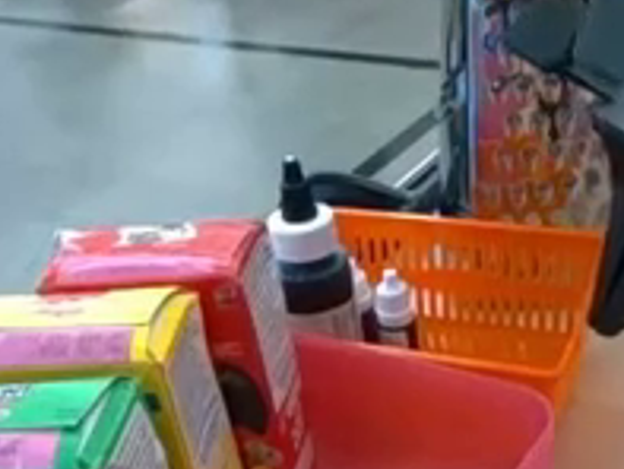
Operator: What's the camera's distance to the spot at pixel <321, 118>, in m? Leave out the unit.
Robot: 3.011
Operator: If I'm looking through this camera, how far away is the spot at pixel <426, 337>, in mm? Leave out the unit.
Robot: 512
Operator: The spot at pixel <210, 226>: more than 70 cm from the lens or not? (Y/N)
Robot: N
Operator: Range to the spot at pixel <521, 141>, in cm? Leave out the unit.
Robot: 50.1
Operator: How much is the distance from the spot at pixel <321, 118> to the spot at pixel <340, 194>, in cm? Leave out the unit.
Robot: 243.9
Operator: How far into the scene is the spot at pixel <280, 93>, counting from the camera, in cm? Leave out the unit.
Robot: 322.7
